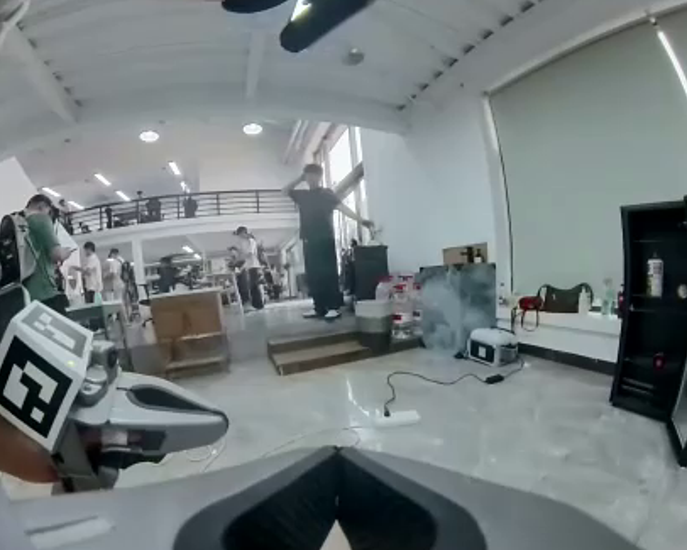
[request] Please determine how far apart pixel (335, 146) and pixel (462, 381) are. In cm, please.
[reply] Looks like 642cm.
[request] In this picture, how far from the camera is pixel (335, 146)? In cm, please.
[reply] About 644cm.
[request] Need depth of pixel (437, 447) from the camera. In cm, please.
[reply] That's 89cm.
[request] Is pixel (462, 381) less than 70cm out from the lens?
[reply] nope
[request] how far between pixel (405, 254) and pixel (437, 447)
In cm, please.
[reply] Around 277cm, point to point.
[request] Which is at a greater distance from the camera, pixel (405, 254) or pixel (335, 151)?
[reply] Pixel (335, 151) sits farther back.
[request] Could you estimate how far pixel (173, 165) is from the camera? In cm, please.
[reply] 701cm, roughly.
